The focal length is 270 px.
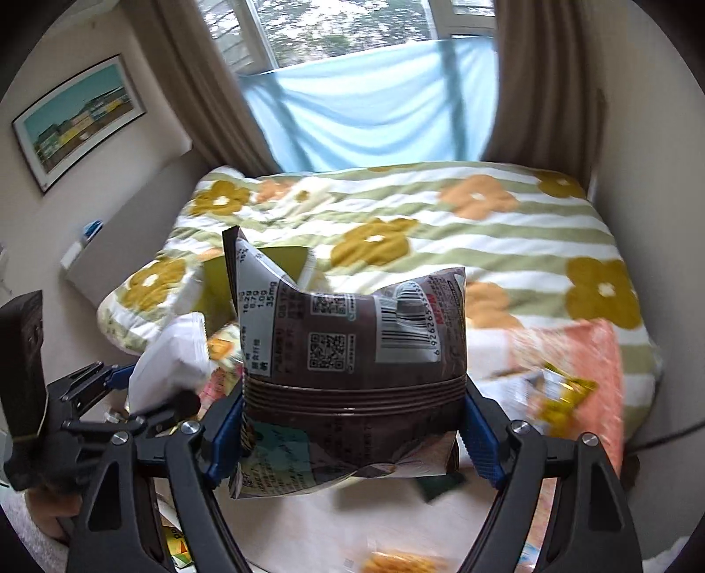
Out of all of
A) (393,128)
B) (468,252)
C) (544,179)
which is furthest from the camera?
(393,128)

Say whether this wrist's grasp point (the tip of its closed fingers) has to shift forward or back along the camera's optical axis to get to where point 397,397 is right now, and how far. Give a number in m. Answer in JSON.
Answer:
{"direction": "back", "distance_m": 0.051}

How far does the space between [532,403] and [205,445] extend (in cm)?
27.9

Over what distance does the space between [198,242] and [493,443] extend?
3.820 ft

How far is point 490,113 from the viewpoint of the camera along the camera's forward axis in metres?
0.956

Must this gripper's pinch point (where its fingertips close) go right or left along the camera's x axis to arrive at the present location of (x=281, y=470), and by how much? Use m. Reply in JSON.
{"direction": "left", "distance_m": 0.026}

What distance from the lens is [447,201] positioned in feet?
2.773

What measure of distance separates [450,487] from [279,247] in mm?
390

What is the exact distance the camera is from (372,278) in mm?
713

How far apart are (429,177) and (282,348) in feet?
3.413

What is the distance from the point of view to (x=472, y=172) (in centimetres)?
89.1

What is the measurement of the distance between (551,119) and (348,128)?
102.2cm

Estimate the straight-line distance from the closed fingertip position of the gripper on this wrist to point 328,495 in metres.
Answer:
0.245

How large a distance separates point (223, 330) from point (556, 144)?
54.88 inches

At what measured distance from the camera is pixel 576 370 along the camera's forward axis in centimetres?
26.7

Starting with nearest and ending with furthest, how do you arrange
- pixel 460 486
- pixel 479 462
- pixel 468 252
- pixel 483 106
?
pixel 479 462, pixel 460 486, pixel 468 252, pixel 483 106

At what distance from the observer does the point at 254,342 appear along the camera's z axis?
77 millimetres

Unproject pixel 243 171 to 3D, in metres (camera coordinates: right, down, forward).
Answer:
(-0.648, -0.757, 1.366)

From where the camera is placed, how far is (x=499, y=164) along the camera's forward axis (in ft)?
2.962

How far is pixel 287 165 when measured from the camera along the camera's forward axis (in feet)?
4.803

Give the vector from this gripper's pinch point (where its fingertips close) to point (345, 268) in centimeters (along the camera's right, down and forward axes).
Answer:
(-2.3, -12.9, 64.3)

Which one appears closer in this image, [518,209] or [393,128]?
[518,209]

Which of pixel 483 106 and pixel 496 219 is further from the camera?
pixel 483 106

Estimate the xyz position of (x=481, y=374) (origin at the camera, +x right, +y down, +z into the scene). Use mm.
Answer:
(167, 96, 315)

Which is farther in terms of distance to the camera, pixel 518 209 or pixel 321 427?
pixel 518 209

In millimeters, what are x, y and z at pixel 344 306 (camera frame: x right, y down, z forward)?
(-3, 2, 82)

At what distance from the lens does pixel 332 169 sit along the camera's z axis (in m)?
1.448
